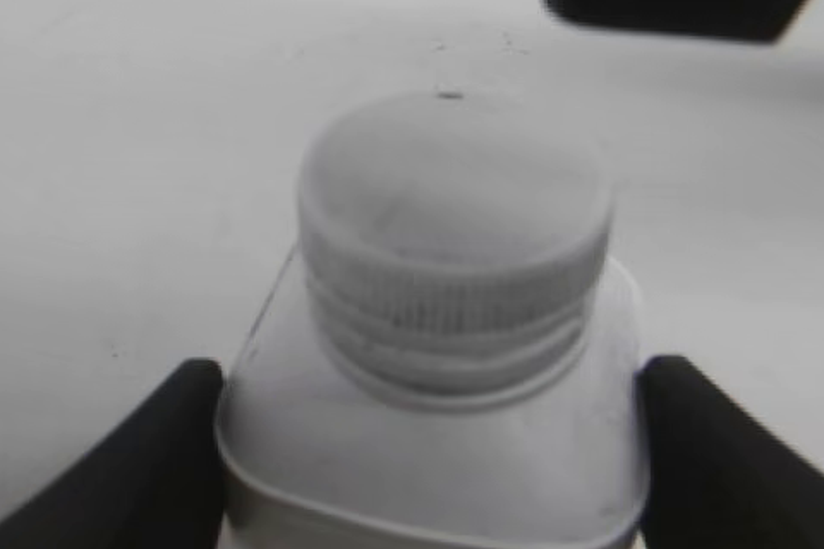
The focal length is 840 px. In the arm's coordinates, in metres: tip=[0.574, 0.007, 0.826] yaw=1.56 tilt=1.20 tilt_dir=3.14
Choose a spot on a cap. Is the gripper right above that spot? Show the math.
Cap: at (457, 244)
Going straight down, the gripper lands at: (432, 426)
Offset right in the image ≈ 0.003 m
Offset up in the image ≈ -0.001 m
Image right, in the arm's axes = (cos(yaw), sin(yaw)) = (cos(1.56), sin(1.56)) = (0.011, 1.000)
Image up, in the arm's axes = (-sin(yaw), cos(yaw)) = (-1.000, 0.011)
Move = offset right × image right + offset up × image up = 0.003 × (0.011, 1.000) + (-0.001) × (-1.000, 0.011) = (0.001, 0.003) m
Target = tip + move = (0.574, 0.007) + (0.001, 0.003) = (0.575, 0.010) m
Distance to move = √(0.001² + 0.003²) = 0.003 m
Lined up (within 0.02 m)? 0.003 < 0.02, so yes
